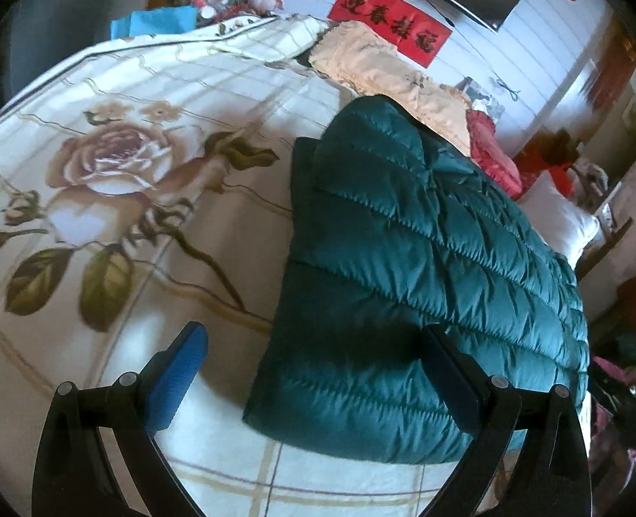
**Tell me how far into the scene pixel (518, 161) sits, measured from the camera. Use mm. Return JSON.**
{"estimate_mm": 988}

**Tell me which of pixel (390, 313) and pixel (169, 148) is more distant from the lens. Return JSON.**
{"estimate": "pixel (169, 148)"}

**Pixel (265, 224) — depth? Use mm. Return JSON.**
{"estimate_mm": 193}

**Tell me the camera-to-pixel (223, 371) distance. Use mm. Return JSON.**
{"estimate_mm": 124}

